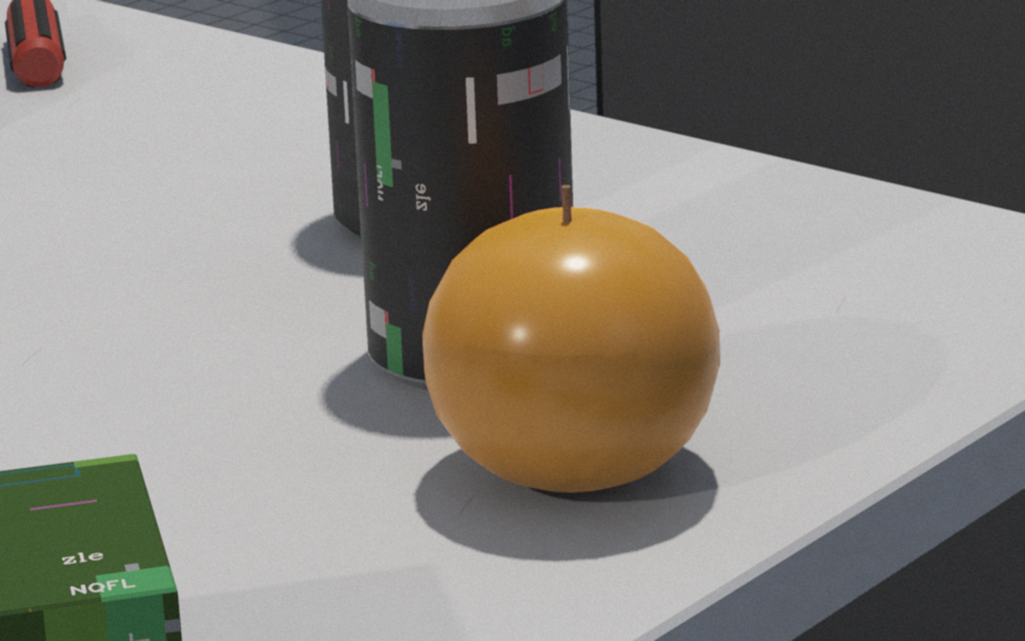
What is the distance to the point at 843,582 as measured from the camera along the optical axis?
86.4 centimetres

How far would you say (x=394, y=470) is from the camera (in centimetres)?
89.5

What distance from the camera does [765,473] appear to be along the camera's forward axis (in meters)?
0.884

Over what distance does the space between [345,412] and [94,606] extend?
255mm

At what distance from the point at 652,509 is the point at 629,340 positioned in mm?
57

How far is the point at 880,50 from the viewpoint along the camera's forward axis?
90.29 inches

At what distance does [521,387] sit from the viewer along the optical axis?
0.835 meters

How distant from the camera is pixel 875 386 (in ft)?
3.079

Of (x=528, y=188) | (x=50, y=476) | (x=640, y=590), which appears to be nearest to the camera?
(x=50, y=476)

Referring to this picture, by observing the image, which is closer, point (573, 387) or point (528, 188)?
point (573, 387)

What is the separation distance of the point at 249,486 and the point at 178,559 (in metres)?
0.048

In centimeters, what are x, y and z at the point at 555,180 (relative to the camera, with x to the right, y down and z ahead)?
(1.3, -4.2, 93.1)

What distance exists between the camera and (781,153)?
238.6 centimetres

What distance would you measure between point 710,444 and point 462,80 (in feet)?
0.423

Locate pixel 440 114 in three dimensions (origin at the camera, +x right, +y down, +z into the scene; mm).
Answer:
(-21, -60, 908)

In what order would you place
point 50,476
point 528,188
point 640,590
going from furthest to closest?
point 528,188
point 640,590
point 50,476

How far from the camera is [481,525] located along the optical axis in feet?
2.820

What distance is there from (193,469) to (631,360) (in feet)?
0.476

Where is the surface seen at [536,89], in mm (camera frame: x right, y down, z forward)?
(7, -68, 914)

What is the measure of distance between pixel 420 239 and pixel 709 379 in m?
0.113

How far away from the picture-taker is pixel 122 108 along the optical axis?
121.8 centimetres

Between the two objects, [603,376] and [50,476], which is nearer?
[50,476]

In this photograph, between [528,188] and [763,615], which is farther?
[528,188]
